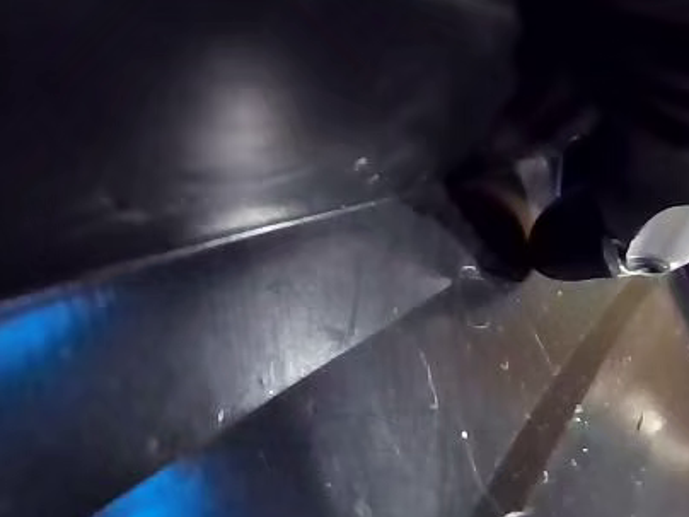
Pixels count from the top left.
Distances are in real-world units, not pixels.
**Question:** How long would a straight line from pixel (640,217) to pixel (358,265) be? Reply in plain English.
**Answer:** Close to 5.8 cm.

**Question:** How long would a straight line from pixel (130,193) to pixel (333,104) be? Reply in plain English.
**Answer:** Close to 3.3 cm.

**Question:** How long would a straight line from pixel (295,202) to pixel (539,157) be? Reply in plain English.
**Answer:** Close to 6.5 cm.

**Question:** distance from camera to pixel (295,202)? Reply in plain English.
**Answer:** About 9.9 cm from the camera.

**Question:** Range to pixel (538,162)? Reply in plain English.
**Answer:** I'd estimate 14.2 cm.

